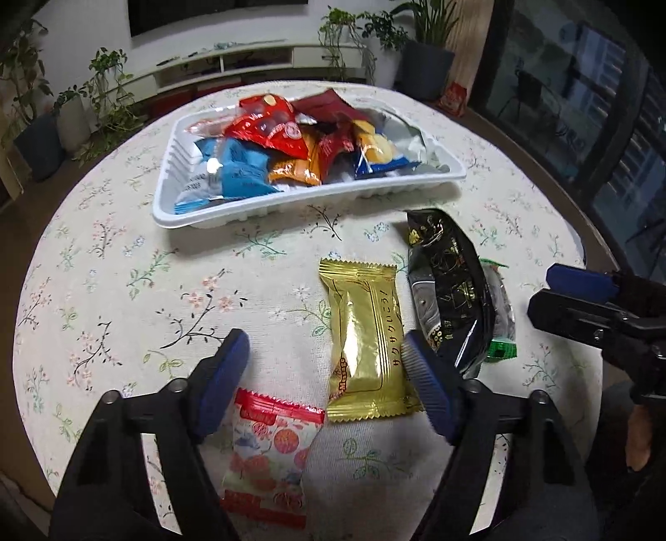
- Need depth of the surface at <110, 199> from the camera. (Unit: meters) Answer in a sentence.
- Seen from the camera, the surface at <110, 199> lies at a depth of 0.194 m.
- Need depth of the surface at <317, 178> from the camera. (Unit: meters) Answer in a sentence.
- Seen from the camera, the surface at <317, 178> lies at a depth of 0.203 m.
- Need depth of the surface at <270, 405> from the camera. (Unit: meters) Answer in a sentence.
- Seen from the camera, the surface at <270, 405> lies at a depth of 0.111 m.
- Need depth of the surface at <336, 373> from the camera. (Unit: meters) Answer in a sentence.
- Seen from the camera, the surface at <336, 373> lies at a depth of 0.115 m.
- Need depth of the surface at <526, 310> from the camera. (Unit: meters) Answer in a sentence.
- Seen from the camera, the surface at <526, 310> lies at a depth of 0.156 m.
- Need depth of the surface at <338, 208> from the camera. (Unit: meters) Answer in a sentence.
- Seen from the camera, the surface at <338, 208> lies at a depth of 0.196 m.
